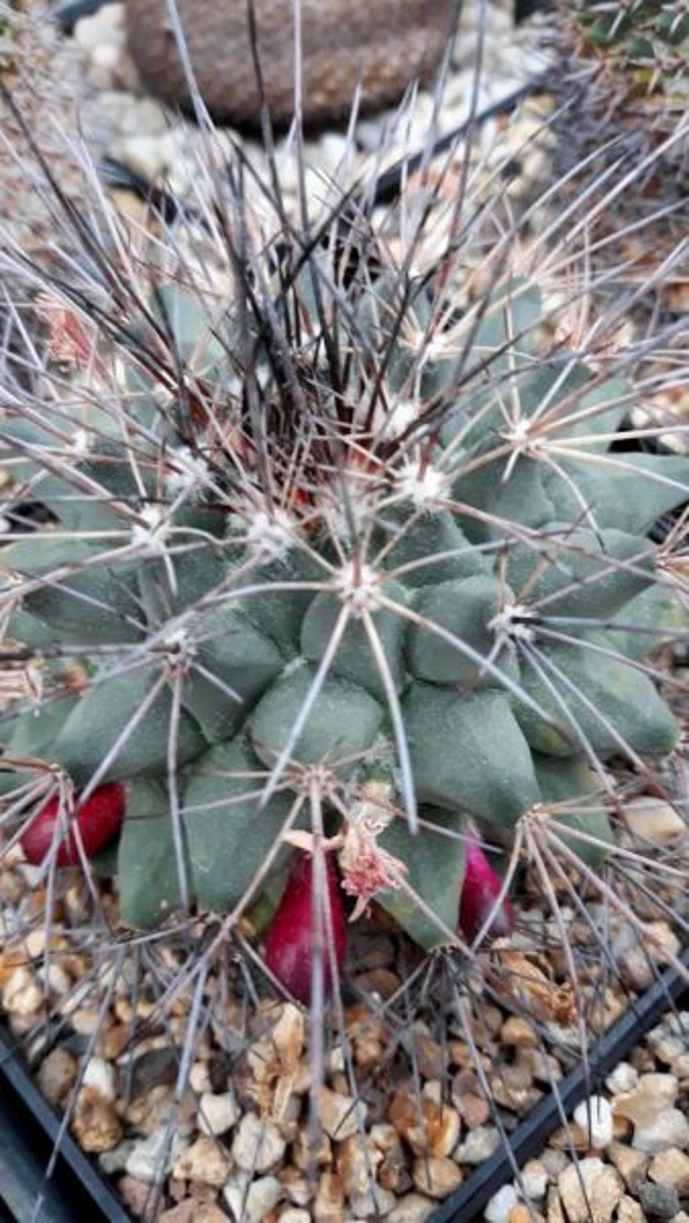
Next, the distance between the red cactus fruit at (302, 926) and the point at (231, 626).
Roughly 4.5cm.
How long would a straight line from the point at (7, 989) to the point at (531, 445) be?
Roughly 14.2cm.
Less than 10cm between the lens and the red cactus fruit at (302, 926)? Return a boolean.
False
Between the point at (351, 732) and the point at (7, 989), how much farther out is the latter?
Roughly 8.3cm.
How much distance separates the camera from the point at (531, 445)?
Roughly 24.9cm.
